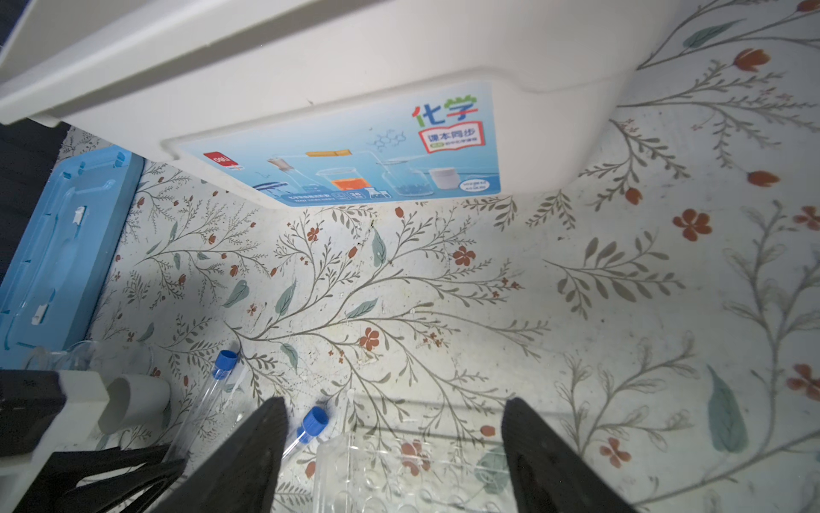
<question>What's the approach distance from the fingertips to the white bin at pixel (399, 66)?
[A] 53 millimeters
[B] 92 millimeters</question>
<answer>A</answer>
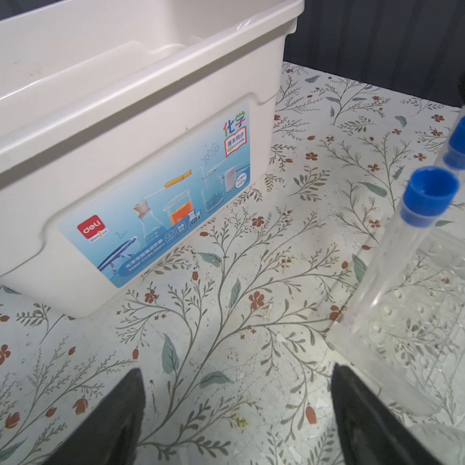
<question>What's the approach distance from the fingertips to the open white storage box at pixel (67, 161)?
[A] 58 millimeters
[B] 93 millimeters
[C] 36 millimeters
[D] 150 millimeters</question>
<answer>B</answer>
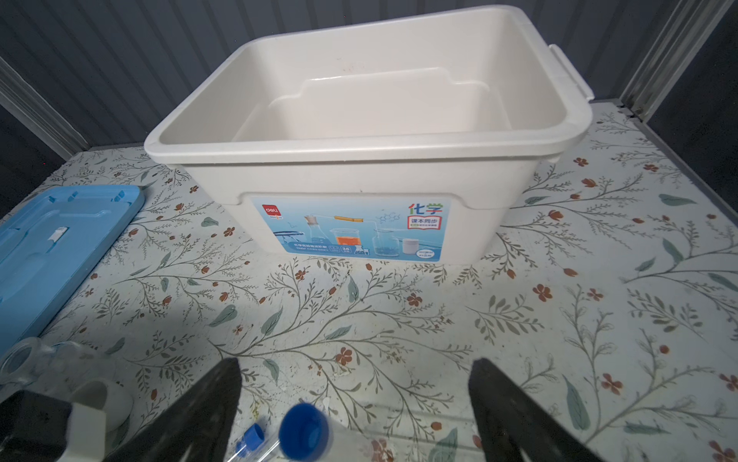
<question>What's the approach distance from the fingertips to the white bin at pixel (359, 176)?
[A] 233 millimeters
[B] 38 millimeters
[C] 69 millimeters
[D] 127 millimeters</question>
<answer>D</answer>
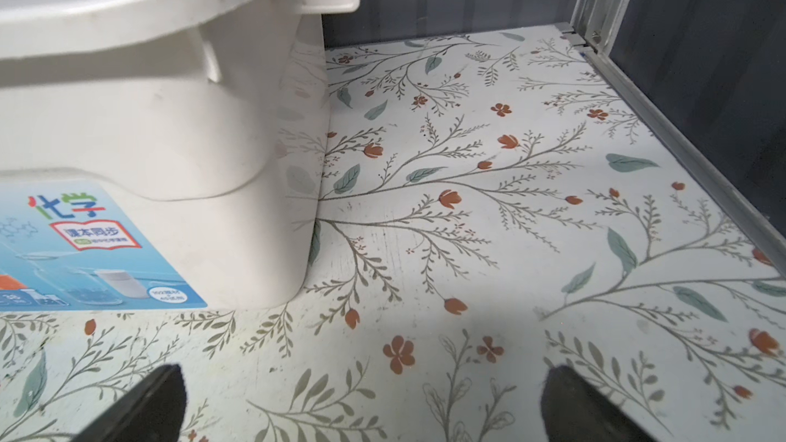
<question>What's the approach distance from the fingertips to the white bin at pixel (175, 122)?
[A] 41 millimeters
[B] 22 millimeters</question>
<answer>A</answer>
